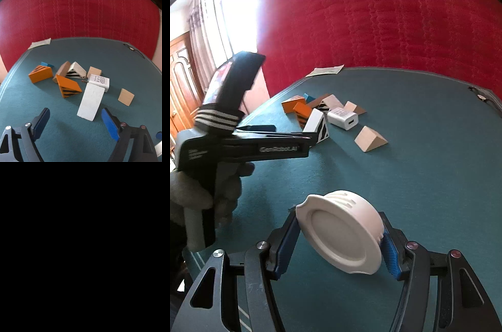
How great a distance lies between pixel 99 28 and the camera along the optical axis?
453 mm

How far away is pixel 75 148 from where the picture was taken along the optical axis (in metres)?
0.081

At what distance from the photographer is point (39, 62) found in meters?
0.242

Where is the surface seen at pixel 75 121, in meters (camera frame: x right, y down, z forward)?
(-0.009, 0.066, 0.114)

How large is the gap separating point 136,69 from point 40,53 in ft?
1.298

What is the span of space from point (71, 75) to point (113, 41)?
46.7 centimetres

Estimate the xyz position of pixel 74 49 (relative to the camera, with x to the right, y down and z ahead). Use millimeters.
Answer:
(-25, -136, 310)

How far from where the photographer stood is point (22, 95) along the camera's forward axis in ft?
0.465

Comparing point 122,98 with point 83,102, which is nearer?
point 83,102

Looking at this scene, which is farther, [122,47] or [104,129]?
[122,47]

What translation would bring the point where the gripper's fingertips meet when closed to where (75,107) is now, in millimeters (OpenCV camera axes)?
(-1, 1, 6)

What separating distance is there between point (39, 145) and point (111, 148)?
116mm

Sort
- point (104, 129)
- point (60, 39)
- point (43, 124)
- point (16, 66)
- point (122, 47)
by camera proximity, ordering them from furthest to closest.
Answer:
point (60, 39) > point (122, 47) > point (16, 66) > point (104, 129) > point (43, 124)

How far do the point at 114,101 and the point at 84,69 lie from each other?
0.346 feet

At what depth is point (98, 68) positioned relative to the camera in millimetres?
216

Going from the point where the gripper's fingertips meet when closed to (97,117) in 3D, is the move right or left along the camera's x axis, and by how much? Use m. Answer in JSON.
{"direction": "right", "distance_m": 0.037}

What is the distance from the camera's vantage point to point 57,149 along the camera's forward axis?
7.7 centimetres

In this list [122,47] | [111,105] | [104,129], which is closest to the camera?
[104,129]

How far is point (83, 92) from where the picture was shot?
0.512 ft

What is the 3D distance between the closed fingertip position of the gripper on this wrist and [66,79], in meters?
0.055

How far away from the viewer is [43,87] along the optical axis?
0.162 metres

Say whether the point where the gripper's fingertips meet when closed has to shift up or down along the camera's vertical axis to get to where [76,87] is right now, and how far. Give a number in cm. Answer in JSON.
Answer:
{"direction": "up", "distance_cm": 3.3}

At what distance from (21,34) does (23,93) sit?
21.65 inches

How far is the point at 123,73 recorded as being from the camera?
206 mm

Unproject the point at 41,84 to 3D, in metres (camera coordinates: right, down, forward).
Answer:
(-0.093, 0.007, 0.167)

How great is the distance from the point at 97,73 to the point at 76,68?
49mm
